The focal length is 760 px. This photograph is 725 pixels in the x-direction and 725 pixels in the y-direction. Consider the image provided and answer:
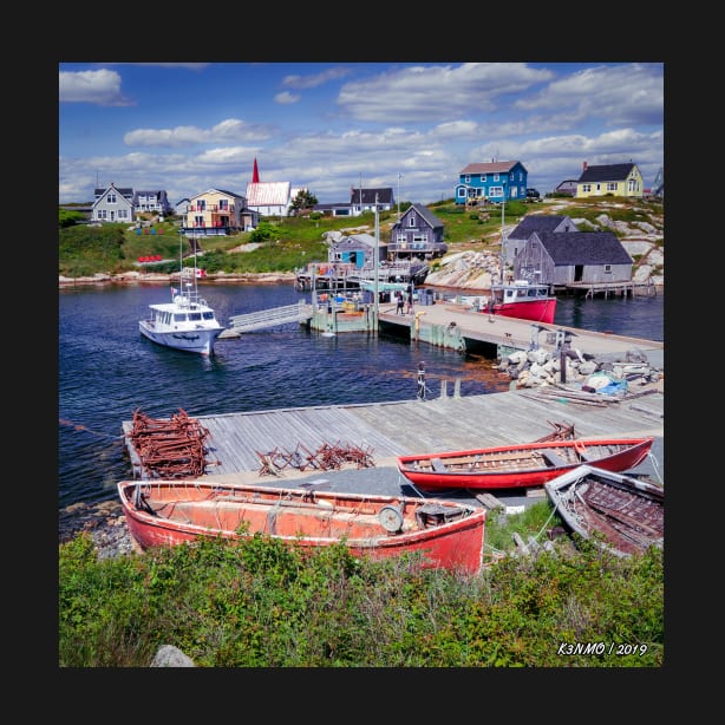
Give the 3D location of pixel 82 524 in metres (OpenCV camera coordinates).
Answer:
(-7.03, 4.07, 19.13)

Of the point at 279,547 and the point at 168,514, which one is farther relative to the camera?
the point at 168,514

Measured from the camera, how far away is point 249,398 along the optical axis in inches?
1325

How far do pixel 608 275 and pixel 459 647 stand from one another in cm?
6844

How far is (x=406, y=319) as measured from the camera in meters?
51.2

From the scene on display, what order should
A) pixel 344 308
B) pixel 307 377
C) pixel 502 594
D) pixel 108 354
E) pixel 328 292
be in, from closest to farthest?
1. pixel 502 594
2. pixel 307 377
3. pixel 108 354
4. pixel 344 308
5. pixel 328 292

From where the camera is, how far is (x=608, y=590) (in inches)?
426

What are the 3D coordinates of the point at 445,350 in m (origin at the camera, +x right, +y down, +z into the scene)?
(4.88, -0.73, 44.76)

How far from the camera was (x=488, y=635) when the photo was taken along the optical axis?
984 cm

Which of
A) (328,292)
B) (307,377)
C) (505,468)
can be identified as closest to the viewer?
(505,468)

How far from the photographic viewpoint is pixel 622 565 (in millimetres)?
12161

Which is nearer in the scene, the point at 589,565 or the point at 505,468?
the point at 589,565

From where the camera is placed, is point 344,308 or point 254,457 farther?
point 344,308

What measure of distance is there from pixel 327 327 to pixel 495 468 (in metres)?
34.8

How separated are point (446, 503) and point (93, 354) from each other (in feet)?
114

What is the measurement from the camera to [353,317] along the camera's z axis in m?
53.3

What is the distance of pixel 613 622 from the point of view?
400 inches

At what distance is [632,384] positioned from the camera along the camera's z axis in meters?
28.5

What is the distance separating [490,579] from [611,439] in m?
9.88

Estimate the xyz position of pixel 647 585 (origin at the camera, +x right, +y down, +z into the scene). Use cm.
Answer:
(409, 319, 1095)

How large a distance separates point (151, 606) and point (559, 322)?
48.2 metres

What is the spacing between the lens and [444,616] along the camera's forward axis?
1033cm

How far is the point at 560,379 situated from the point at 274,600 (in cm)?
2211
